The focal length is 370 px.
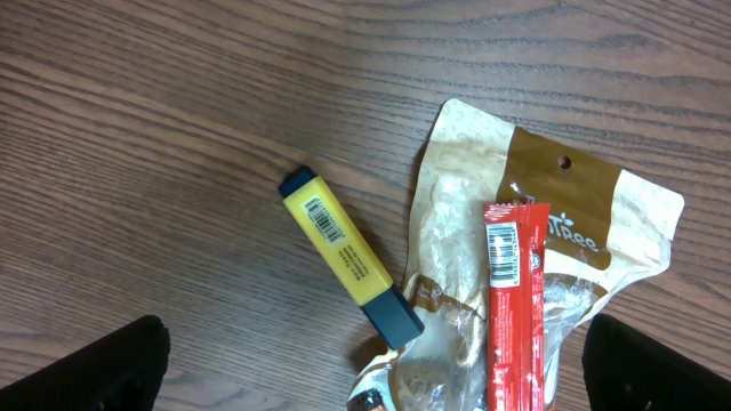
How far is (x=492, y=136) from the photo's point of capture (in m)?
0.21

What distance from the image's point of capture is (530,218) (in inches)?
7.41

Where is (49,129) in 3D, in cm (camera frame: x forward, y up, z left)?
(21.0, 4.4, 18.1)

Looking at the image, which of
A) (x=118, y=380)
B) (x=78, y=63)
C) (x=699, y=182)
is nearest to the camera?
(x=118, y=380)

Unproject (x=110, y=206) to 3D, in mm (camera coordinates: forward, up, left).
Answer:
(219, 0, 153)

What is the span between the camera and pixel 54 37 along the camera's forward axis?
0.20 meters

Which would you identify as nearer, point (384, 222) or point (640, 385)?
point (640, 385)

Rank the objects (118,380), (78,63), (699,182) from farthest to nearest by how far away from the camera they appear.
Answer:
(699,182), (78,63), (118,380)

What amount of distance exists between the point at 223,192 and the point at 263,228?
0.104ft

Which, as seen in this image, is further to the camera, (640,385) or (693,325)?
(693,325)

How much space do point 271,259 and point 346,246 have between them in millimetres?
52

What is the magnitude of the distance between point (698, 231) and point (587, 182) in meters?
0.09

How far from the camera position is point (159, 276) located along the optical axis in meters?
0.23

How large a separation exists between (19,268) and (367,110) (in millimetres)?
233

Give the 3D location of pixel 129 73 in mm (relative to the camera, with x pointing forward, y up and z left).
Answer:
(205, 74, 132)

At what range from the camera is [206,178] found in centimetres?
21.7

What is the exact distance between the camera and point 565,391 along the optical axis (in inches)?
9.88

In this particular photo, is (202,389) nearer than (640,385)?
No

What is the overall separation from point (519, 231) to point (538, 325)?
52mm

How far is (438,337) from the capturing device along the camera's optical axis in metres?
0.22

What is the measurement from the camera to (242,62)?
8.09 inches

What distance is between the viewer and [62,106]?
0.681 ft

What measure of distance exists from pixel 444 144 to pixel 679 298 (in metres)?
0.19
